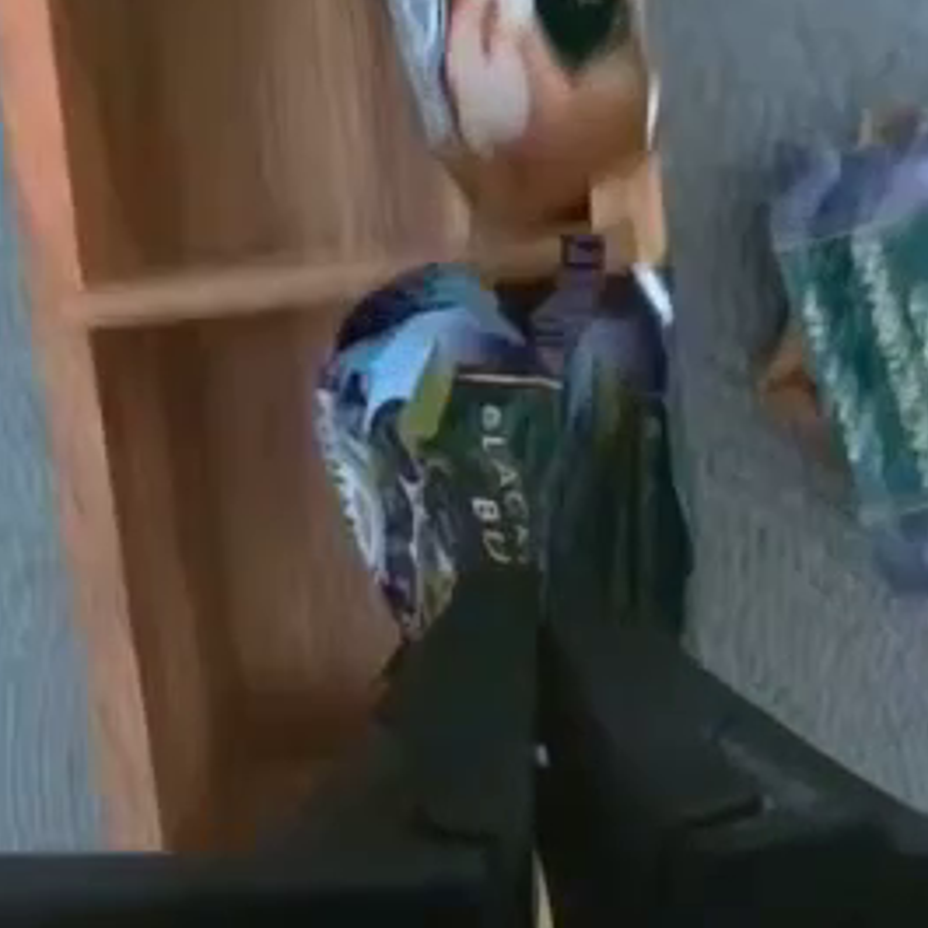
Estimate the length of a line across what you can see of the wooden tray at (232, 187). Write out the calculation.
Actual size ≈ 6.4 cm
Opposite edges: (37, 325), (553, 251)
Size in pixels = √((553 - 37)² + (325 - 251)²) = 521 px
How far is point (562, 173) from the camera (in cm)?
13.2
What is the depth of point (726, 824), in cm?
6.0
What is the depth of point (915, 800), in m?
0.180
